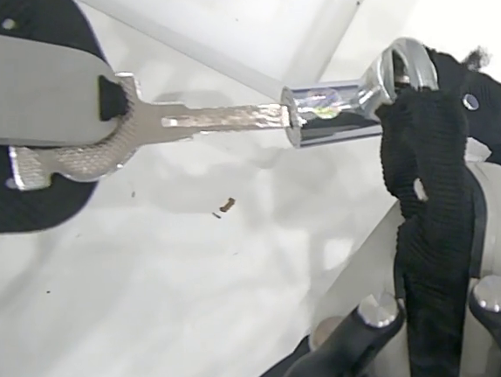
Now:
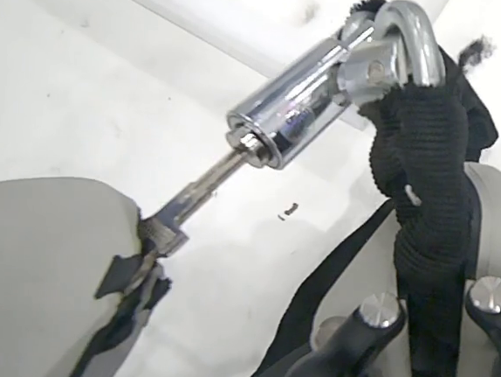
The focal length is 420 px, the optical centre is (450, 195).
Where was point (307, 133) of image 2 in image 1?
moved
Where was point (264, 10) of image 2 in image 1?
out of view
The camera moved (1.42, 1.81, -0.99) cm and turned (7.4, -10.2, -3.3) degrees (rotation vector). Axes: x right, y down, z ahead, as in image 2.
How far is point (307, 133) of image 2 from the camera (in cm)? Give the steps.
In image 1: it moved, so can't triangulate
Depth by eye ~ 11.4 cm
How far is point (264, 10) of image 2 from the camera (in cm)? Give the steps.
In image 1: out of view, so can't triangulate
Depth by eye ~ 21.0 cm
